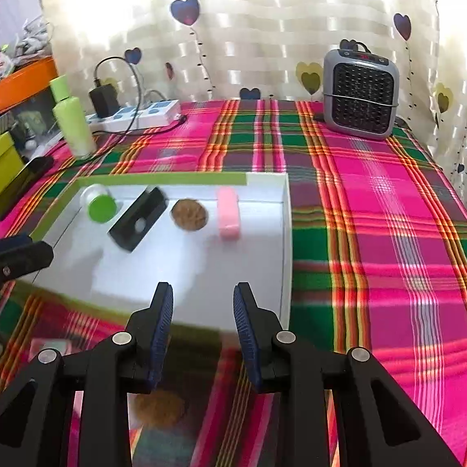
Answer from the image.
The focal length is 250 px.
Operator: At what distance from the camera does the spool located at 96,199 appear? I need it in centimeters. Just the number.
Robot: 23.9
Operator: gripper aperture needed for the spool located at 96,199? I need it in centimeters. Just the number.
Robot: 2.9
